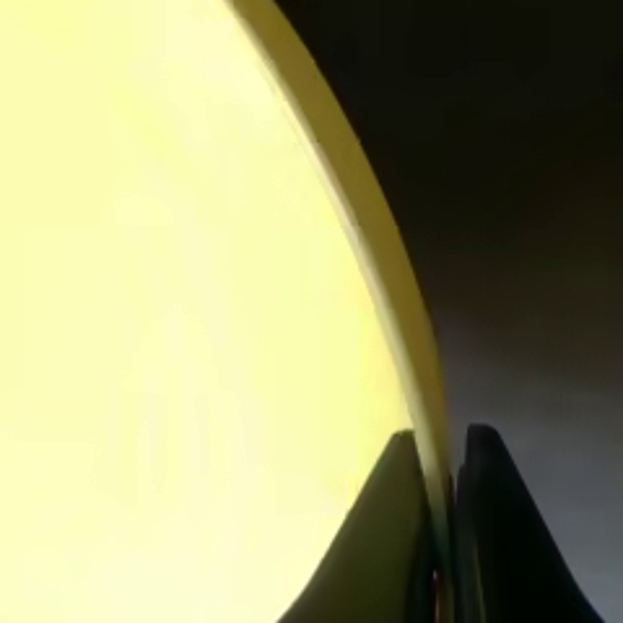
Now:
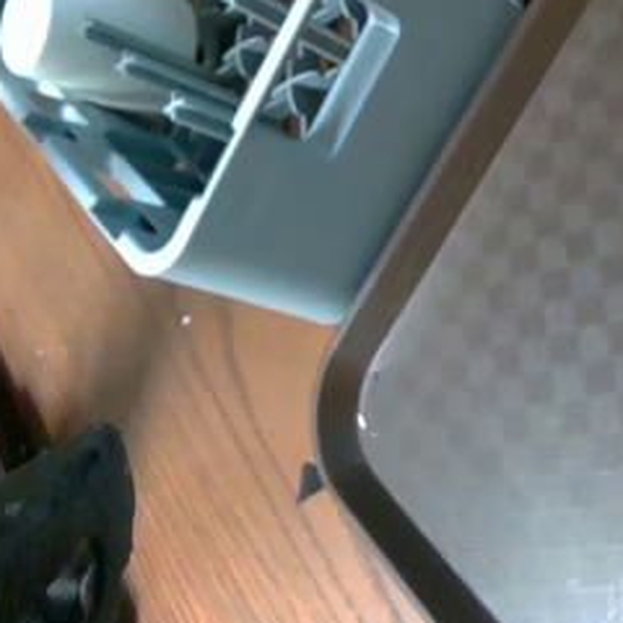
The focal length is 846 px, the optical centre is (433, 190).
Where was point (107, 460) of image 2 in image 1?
on the gripper
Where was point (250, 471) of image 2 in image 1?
out of view
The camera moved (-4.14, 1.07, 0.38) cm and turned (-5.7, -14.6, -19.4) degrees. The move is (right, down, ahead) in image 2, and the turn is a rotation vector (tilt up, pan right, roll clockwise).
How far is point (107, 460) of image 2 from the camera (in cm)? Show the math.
Same point in image 1: it moves with the camera, so can't triangulate
Depth ≈ 9.9 cm
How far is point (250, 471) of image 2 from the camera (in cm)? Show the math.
Same point in image 1: out of view, so can't triangulate
Depth ≈ 40.0 cm
